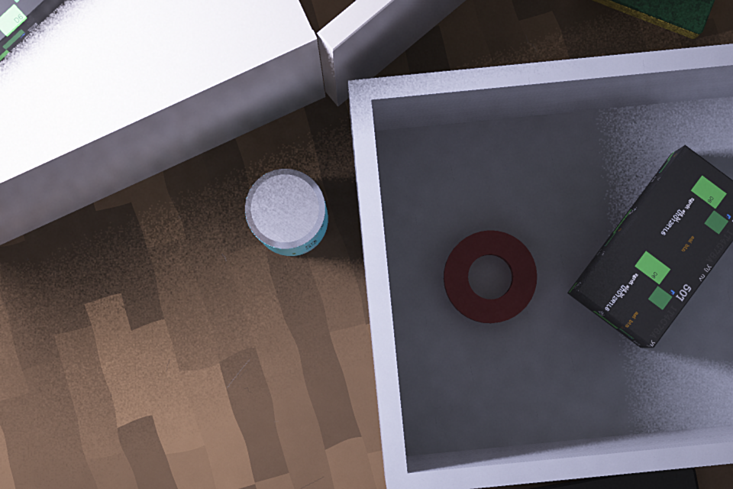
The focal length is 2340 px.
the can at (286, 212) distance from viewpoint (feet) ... 5.1
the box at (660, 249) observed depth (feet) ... 5.2
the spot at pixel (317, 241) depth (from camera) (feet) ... 5.4
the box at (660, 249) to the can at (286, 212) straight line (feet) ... 0.9
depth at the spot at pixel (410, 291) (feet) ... 5.5
